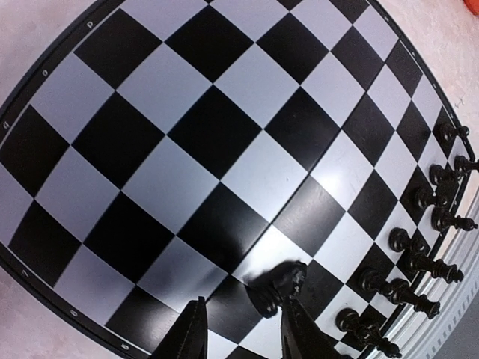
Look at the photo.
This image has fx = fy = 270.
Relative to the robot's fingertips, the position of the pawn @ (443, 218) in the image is higher.
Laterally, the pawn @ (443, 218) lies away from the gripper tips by 15 centimeters right.
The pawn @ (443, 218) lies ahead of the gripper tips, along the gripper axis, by 6 centimeters.
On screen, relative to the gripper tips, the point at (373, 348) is lower.
